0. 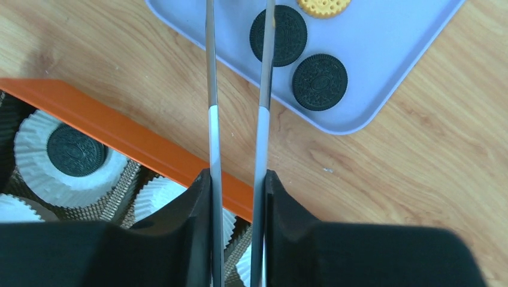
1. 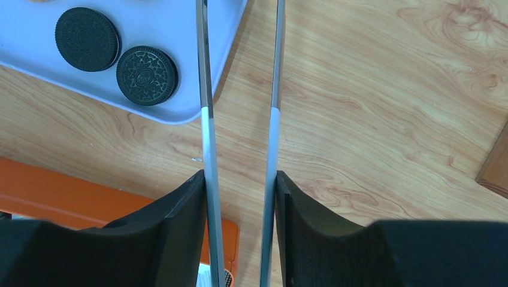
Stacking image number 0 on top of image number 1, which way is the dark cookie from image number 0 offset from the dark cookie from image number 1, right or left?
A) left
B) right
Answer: B
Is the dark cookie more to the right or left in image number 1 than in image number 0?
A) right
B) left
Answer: B
